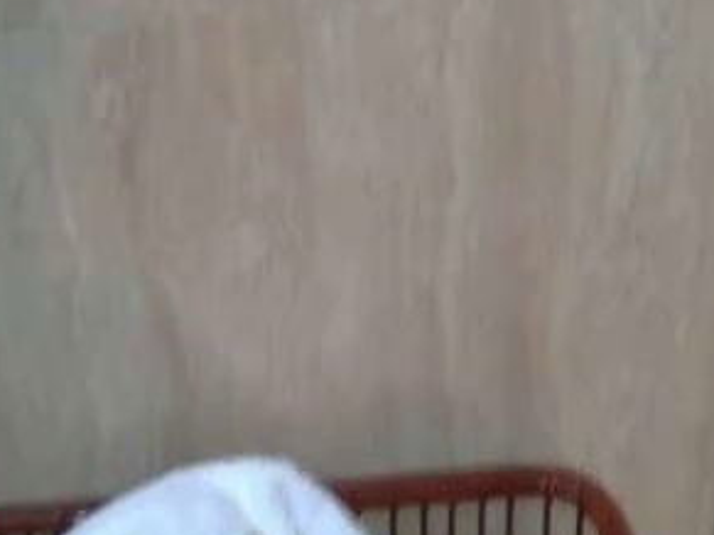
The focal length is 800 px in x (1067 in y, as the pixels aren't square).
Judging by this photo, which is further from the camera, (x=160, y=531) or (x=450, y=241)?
(x=450, y=241)

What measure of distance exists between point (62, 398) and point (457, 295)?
24.4cm

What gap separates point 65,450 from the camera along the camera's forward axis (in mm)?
478

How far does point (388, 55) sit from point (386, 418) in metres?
0.163

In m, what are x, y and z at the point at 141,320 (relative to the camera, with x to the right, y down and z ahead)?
(-0.128, 0.024, 0.462)

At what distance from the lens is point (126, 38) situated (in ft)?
1.396

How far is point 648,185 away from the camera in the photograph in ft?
1.549

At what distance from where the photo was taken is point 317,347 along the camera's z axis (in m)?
0.477

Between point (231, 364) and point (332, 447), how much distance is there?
0.076 metres

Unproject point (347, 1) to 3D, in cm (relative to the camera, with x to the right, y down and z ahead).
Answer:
(-0.6, -10.3, 43.2)

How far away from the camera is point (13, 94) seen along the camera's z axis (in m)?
0.426

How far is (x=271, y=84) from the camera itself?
0.438 metres

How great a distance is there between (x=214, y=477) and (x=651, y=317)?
0.888ft

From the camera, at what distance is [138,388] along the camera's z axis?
473 millimetres

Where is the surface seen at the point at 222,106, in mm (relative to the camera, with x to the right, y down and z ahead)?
(-74, -64, 438)

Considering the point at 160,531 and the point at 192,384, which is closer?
the point at 160,531

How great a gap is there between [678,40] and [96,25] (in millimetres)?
311

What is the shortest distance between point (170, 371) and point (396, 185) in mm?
158

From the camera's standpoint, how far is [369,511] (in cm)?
45.5

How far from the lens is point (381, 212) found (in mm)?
462
